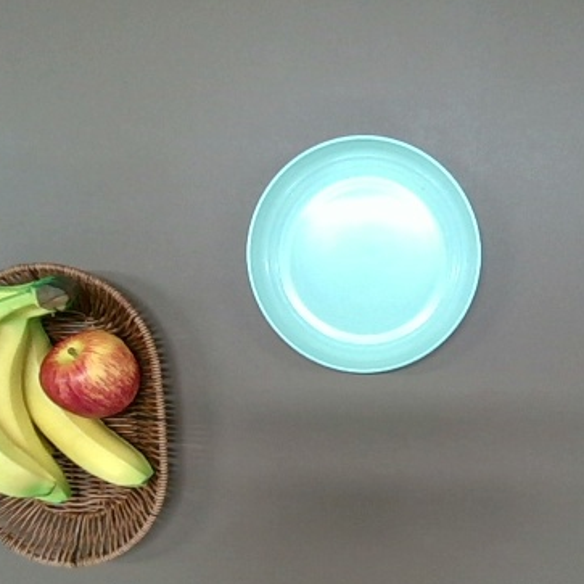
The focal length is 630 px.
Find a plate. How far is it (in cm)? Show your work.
Location: (364, 235)
Edges: (281, 170), (447, 337)
Apparent span = sqrt((447 - 281)^2 + (337 - 170)^2) = 235 px
True span ≈ 19.8 cm
Distance from the camera = focal length * true span / apparent span = 630 * 19.8 / 235 = 53.1 cm
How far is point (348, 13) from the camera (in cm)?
52.1
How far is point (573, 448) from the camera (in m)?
0.561
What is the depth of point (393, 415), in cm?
56.8
